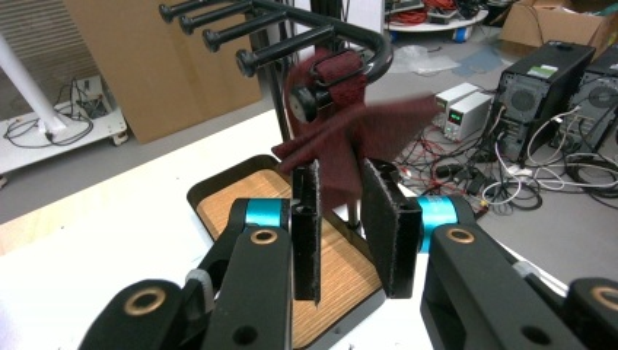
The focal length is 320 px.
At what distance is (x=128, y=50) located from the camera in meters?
1.490

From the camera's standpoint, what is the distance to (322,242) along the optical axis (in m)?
0.277

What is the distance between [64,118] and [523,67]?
89.76 inches

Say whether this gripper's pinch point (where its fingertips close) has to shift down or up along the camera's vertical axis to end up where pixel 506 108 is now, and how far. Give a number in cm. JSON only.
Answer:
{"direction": "up", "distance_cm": 25.9}

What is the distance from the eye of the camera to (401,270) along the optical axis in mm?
81

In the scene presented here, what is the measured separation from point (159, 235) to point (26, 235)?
18.5cm

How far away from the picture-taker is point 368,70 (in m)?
0.126

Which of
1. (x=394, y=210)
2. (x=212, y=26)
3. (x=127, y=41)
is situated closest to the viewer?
(x=394, y=210)

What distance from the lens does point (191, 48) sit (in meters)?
1.626

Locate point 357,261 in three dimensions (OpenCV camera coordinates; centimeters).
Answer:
(4.0, 7.1, 25.8)

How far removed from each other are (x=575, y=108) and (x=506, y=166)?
12.67 inches

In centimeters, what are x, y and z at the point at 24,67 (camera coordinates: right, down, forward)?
(-140.3, -52.5, 155.2)

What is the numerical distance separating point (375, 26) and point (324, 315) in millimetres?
2345

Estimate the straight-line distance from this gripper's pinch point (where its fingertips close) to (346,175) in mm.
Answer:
17

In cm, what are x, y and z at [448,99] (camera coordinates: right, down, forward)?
(63.7, -34.1, 144.5)

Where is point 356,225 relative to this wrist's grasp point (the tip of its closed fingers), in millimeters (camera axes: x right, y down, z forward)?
(31, 36, 152)

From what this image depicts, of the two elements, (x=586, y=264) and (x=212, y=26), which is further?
(x=212, y=26)

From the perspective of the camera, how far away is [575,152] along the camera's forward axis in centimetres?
125.2

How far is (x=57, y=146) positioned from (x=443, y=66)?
2337 millimetres

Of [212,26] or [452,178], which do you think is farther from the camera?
[212,26]

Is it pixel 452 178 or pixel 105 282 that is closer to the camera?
pixel 105 282

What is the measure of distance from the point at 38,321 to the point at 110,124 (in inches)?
71.60

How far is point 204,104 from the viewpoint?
181.8 cm

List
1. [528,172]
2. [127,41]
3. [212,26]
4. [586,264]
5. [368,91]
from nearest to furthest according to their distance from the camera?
[586,264], [528,172], [127,41], [212,26], [368,91]

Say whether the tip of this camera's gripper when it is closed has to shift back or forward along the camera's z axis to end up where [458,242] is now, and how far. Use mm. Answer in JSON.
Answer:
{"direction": "back", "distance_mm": 47}

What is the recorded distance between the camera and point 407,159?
138.4cm

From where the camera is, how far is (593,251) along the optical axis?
0.965 metres
